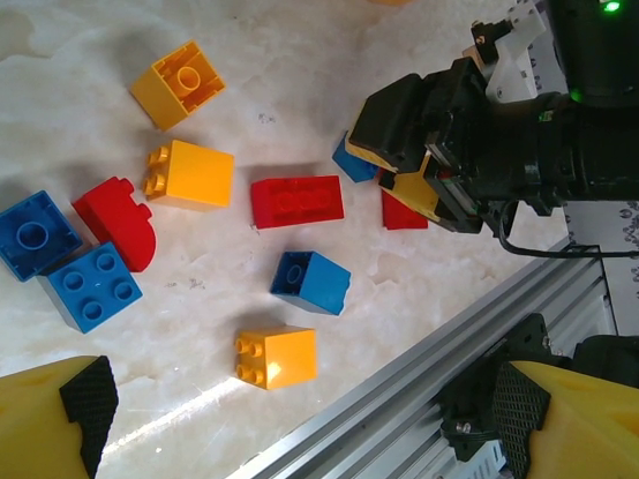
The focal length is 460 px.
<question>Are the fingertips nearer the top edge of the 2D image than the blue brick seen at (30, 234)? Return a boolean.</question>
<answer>false</answer>
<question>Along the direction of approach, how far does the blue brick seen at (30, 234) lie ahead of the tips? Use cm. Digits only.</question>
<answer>11.6</answer>
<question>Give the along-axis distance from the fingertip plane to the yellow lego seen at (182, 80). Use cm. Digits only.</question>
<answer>19.1</answer>
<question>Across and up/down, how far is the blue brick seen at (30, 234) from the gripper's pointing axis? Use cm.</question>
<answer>left 12.9, then down 2.9</answer>
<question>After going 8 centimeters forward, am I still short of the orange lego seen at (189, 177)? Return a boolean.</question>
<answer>true</answer>
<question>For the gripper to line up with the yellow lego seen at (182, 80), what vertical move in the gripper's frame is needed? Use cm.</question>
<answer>up 2.9</answer>
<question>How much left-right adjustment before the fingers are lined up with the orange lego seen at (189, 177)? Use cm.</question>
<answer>left 6.4</answer>
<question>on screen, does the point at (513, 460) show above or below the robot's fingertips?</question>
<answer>below</answer>
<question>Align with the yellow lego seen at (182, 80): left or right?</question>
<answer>left</answer>
